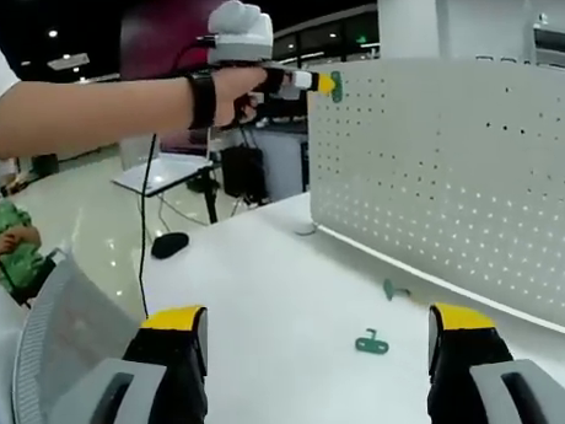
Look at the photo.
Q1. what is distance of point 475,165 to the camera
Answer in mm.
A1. 284 mm.

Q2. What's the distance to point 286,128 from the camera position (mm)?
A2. 2700 mm.

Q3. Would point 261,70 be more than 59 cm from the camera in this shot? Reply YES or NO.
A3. NO.

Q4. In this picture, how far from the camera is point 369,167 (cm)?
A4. 44.7 cm.

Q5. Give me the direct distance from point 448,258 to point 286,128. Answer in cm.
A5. 254.7 cm.

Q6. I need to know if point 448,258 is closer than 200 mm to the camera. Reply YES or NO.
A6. NO.

